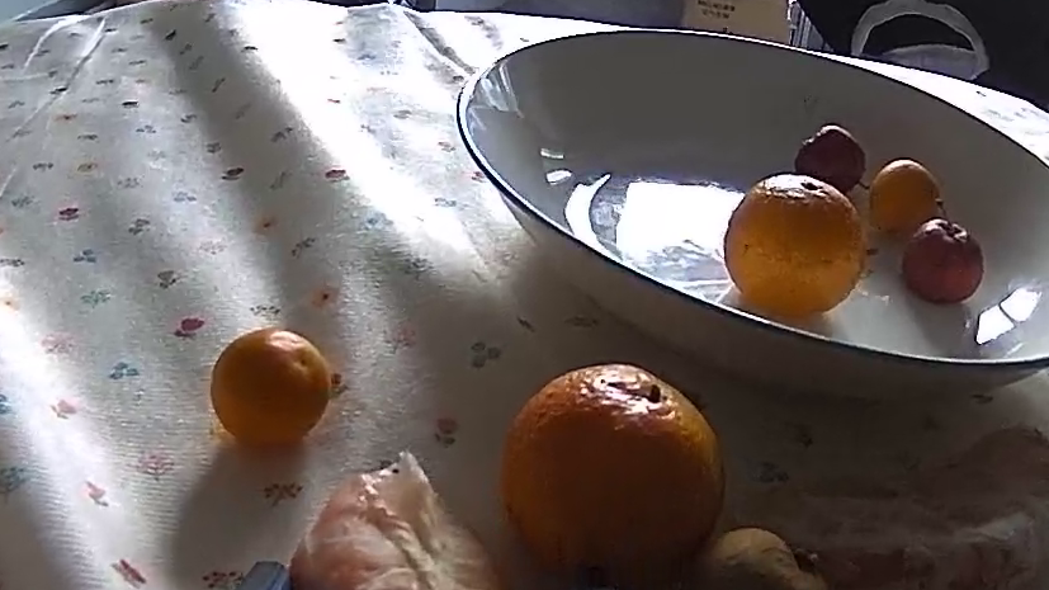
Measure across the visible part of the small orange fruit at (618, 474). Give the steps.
True span: about 4.0 cm
Edge pixels: (505, 442), (721, 504)
Apparent span = sqrt((721 - 505)^2 + (504 - 442)^2) = 225 px
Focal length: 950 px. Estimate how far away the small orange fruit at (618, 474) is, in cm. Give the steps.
Depth = focal length * true span / apparent span = 950 * 4.0 / 225 = 16.9 cm
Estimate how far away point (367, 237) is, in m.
0.25
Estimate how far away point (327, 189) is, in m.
0.27
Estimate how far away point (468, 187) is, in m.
0.30
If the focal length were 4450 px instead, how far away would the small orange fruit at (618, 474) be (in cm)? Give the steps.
Depth = focal length * true span / apparent span = 4450 * 4.0 / 225 = 79.1 cm
